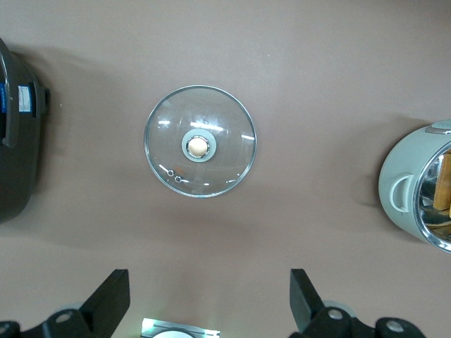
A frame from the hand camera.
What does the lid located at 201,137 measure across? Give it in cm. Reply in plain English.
23.9 centimeters

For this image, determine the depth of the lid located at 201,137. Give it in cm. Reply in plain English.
Roughly 54.0 centimeters.

